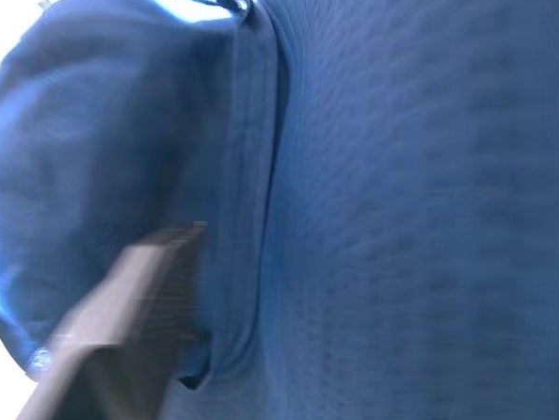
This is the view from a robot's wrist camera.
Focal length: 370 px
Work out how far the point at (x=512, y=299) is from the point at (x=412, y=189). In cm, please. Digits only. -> 2.7
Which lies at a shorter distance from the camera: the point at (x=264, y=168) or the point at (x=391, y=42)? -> point at (x=391, y=42)
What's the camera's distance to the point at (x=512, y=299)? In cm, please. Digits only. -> 6.2
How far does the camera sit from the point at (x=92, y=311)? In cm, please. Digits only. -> 6.5
